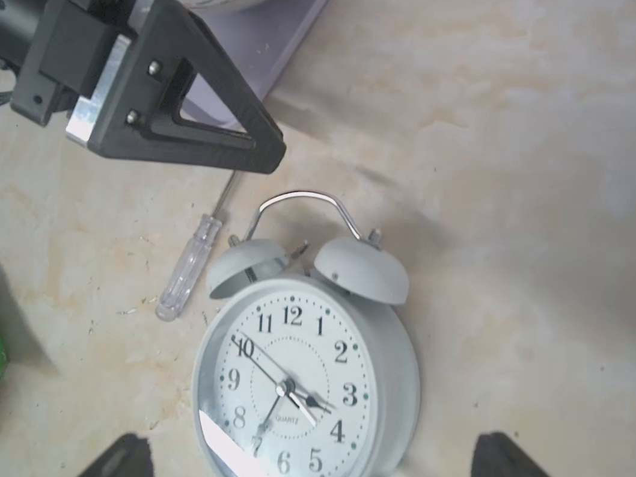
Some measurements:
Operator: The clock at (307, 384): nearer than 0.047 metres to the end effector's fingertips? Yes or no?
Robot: no
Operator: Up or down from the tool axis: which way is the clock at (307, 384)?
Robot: down
